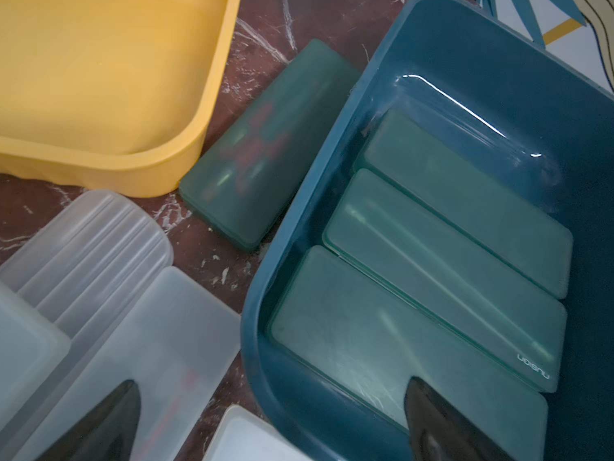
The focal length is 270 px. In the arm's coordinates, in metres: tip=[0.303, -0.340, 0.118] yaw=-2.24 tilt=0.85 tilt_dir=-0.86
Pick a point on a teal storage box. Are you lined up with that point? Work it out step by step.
Teal storage box: at (403, 154)
Going straight down, the gripper lands at: (256, 378)
Gap right in the image ≈ 0.130 m
Gap up in the image ≈ 0.156 m
Image right, in the arm's axes = (cos(yaw), sin(yaw)) = (cos(-2.24), sin(-2.24)) = (-0.620, -0.784)
Image up, in the arm's axes = (-sin(yaw), cos(yaw)) = (0.784, -0.620)
Move = gap right × image right + gap up × image up = 0.130 × (-0.620, -0.784) + 0.156 × (0.784, -0.620) = (0.042, -0.199) m
New position = tip + move = (0.303, -0.340) + (0.042, -0.199) = (0.345, -0.539) m
Distance to move = √(0.042² + (-0.199)²) = 0.203 m
Lined up (within 0.02 m)? 0.203 ≥ 0.02, so no
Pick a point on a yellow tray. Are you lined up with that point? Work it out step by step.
Yellow tray: at (64, 87)
Going straight down, the gripper lands at: (256, 378)
Gap right in the image ≈ -0.150 m
Gap up in the image ≈ 0.195 m
Image right, in the arm's axes = (cos(yaw), sin(yaw)) = (cos(-2.24), sin(-2.24)) = (-0.620, -0.784)
Image up, in the arm's axes = (-sin(yaw), cos(yaw)) = (0.784, -0.620)
Move = gap right × image right + gap up × image up = -0.150 × (-0.620, -0.784) + 0.195 × (0.784, -0.620) = (0.246, -0.003) m
New position = tip + move = (0.303, -0.340) + (0.246, -0.003) = (0.549, -0.343) m
Distance to move = √(0.246² + (-0.003)²) = 0.246 m
Lined up (within 0.02 m)? 0.246 ≥ 0.02, so no
